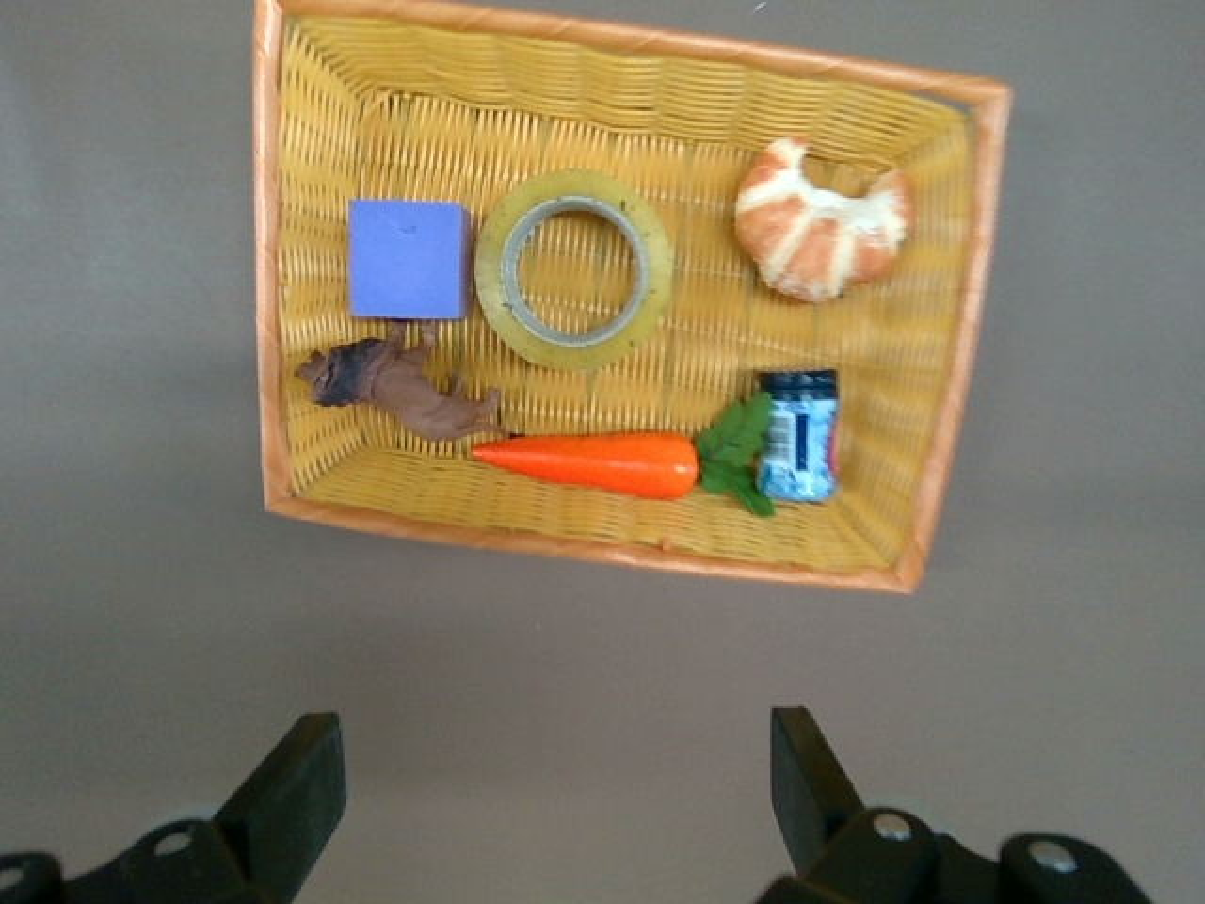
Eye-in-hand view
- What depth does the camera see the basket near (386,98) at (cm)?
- Somewhere near 42.7 centimetres.
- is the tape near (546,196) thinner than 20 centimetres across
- Yes
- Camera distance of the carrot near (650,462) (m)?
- Depth: 0.447 metres.
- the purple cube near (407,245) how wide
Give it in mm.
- About 65 millimetres, judging by the image.
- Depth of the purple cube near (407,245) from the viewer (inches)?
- Roughly 15.5 inches.
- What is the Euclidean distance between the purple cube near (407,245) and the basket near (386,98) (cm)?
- Straight line: 10.5 centimetres.
